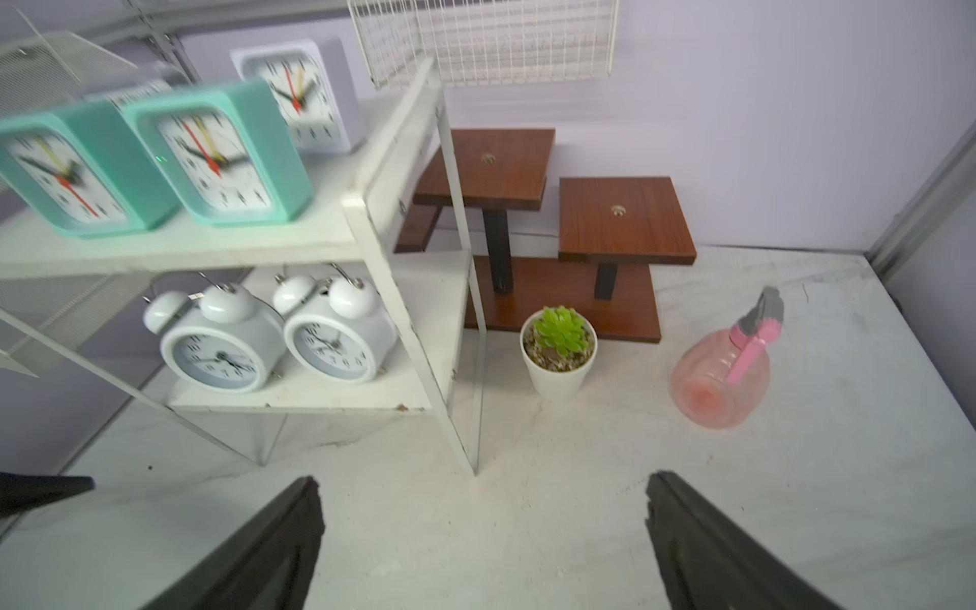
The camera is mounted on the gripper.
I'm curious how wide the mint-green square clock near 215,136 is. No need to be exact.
I'd estimate 7 centimeters.
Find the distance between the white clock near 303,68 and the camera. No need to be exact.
Somewhere near 21 centimeters.
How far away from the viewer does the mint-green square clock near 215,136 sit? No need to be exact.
17 centimeters or so.
